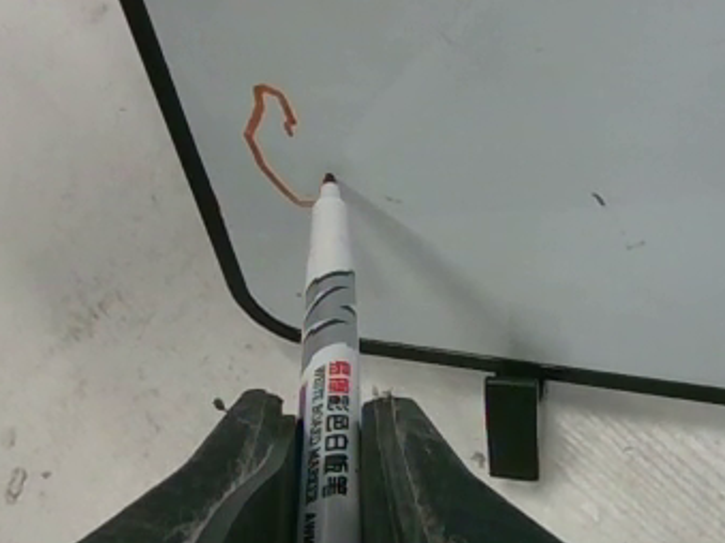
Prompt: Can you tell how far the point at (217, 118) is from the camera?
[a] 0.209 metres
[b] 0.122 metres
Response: a

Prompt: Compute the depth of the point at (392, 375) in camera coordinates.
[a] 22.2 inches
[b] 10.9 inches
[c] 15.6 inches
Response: b

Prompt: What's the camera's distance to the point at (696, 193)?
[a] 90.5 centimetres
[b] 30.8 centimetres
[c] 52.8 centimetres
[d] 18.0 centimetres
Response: d

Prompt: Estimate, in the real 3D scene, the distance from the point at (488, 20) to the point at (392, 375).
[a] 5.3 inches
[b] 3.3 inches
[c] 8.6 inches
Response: a

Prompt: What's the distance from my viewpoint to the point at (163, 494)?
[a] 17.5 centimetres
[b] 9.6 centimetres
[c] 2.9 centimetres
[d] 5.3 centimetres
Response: b

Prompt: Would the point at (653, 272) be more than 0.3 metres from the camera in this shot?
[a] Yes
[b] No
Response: b

